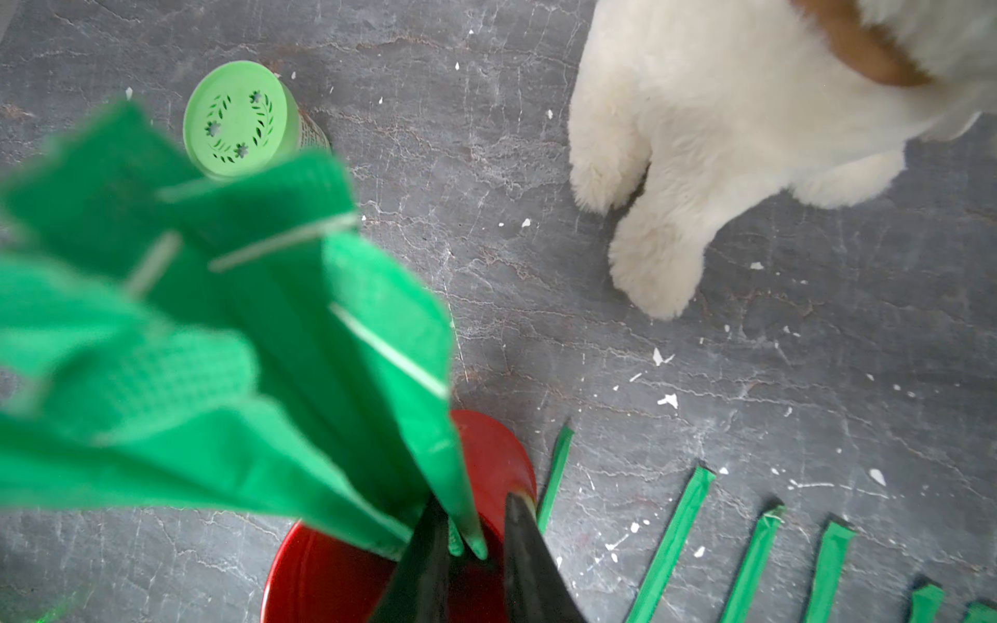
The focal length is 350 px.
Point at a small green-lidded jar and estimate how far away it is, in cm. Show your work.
Pixel: (247, 126)
Opposite edges: (183, 135), (294, 100)
Size in pixels = √((294 − 183)² + (135 − 100)²) = 116 px
Actual size ≈ 7.1 cm
Distance = focal length × actual size ÷ size in pixels = 350 × 7.1 ÷ 116 = 21.4 cm
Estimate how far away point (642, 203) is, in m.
0.171
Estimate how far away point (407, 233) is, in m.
0.235
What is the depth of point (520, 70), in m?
0.232
